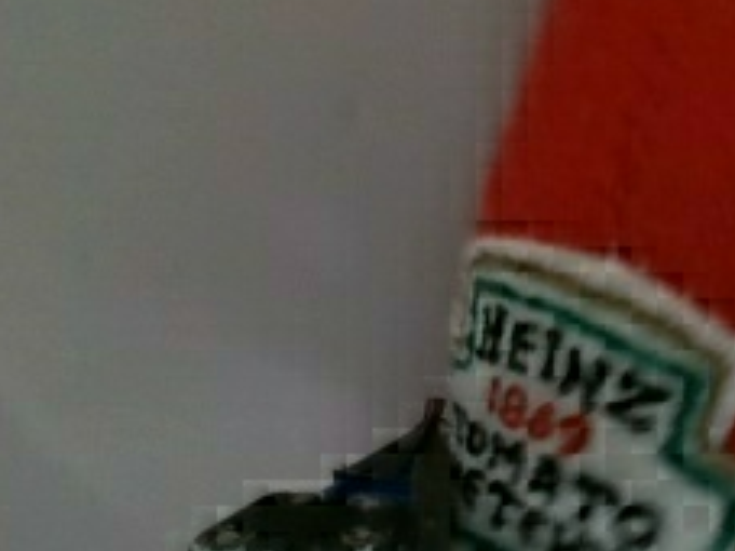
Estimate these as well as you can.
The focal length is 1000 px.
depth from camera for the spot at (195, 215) 0.193 meters
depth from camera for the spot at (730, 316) 0.163 meters
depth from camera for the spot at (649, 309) 0.164 meters
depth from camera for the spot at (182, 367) 0.193 meters
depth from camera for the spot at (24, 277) 0.197 meters
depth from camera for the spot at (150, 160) 0.194 meters
